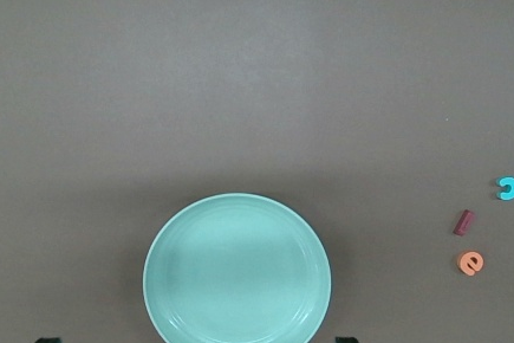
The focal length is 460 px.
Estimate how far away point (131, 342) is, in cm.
51.4
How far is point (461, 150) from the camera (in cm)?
48.6
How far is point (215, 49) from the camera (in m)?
0.47
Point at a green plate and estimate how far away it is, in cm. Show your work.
Position in the image: (236, 274)
Endpoints: (143, 282), (330, 282)
Size in the image = 330 − 143 = 187 px
Actual size ≈ 19.6 cm
Depth = focal length × actual size ÷ size in the image = 460 × 19.6 ÷ 187 = 48.2 cm
